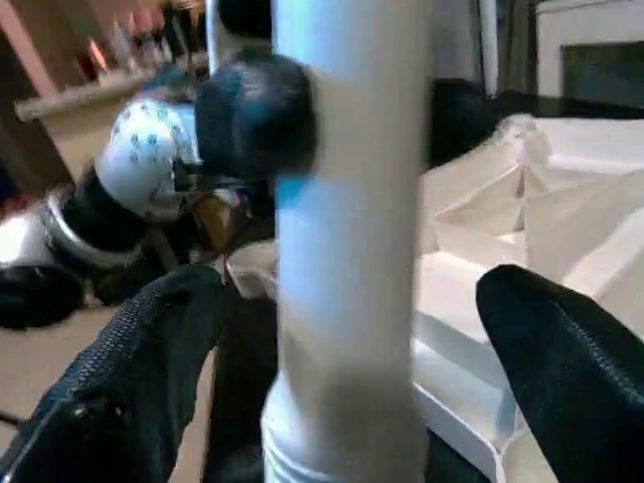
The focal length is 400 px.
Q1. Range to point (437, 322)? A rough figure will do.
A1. 29 cm

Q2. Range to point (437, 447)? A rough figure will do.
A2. 23 cm

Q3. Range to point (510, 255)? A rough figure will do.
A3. 36 cm

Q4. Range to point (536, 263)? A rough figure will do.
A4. 34 cm

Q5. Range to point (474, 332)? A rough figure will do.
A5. 28 cm

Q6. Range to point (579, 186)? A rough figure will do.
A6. 45 cm

